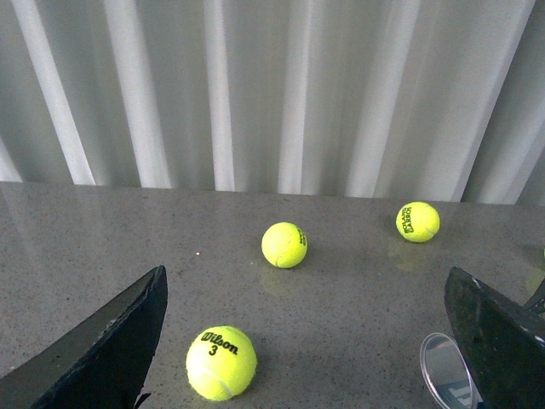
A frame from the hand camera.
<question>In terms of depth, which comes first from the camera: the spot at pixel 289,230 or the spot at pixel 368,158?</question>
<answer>the spot at pixel 289,230</answer>
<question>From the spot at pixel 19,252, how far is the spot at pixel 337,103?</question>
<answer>approx. 58.1 cm</answer>
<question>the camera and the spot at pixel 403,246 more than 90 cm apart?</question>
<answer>no</answer>
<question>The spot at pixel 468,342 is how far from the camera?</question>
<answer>approx. 8.9 cm</answer>
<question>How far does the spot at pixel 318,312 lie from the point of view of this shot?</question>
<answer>approx. 44.2 cm</answer>
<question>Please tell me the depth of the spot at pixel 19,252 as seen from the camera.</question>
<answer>approx. 50.9 cm</answer>
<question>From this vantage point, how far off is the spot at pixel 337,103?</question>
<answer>approx. 63.0 cm</answer>
